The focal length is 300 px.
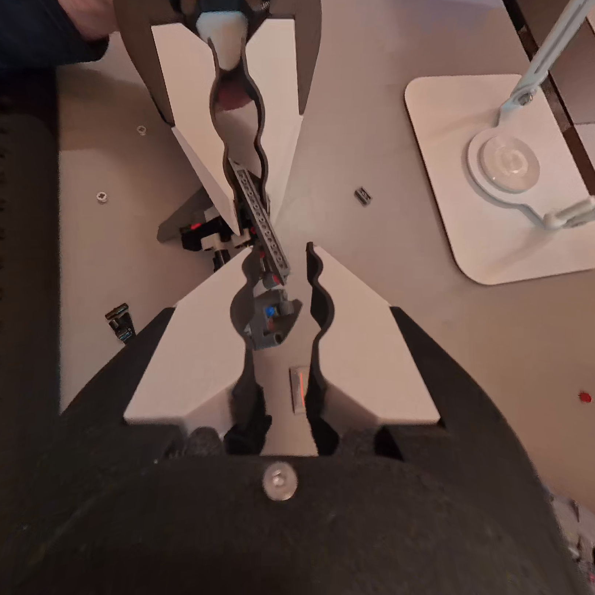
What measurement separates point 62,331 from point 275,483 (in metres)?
0.229

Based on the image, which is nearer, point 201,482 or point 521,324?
point 201,482

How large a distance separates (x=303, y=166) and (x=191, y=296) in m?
0.214

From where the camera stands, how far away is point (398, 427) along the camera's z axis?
0.065 m

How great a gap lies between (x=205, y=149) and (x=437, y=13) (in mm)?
381

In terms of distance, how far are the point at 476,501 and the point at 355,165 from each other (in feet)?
0.904

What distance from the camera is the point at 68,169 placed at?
8.97 inches

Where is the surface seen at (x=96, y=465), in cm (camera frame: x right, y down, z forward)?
(-3.7, 3.1, 5.5)

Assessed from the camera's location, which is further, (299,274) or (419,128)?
(419,128)

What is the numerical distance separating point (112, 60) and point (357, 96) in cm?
23.7

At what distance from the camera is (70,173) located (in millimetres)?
227

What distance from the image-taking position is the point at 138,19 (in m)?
0.118

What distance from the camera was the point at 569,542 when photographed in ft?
0.633

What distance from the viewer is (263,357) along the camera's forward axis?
0.231 metres

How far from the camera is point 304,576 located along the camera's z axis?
0.043 m

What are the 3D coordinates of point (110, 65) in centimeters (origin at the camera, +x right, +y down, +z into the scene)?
(-17.4, -21.5, 24.9)

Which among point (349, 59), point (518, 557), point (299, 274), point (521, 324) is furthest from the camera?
point (349, 59)

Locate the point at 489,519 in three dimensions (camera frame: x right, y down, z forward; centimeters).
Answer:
(2.9, 3.4, 4.9)

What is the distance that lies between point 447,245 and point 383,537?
27.6 centimetres

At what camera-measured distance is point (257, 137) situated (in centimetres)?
14.9

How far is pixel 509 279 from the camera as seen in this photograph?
0.911 feet

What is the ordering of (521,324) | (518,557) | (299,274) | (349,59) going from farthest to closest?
(349,59), (521,324), (299,274), (518,557)
